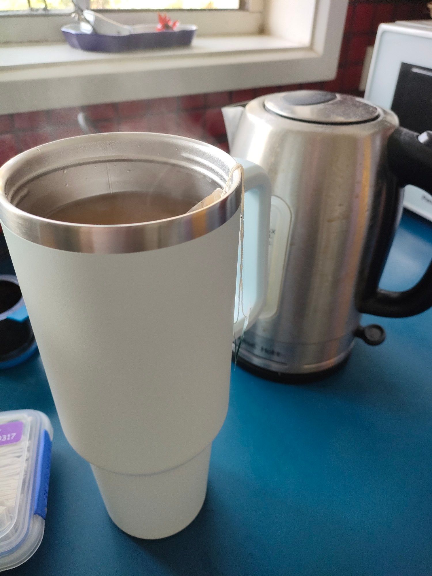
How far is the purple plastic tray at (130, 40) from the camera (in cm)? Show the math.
Endpoints: (63, 34), (194, 35)
Actual span ≈ 22.2 cm
Span in the image = sqrt((194 - 63)^2 + (35 - 34)^2) = 131 px
Focal length ≈ 420 px
Depth = focal length * actual span / span in the image = 420 * 22.2 / 131 = 71.2 cm
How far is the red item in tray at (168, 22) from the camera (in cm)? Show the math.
Endpoints: (157, 22), (179, 22)
Actual span ≈ 3.9 cm
Span in the image = 179 - 157 = 22 px
Depth = focal length * actual span / span in the image = 420 * 3.9 / 22 = 74.5 cm
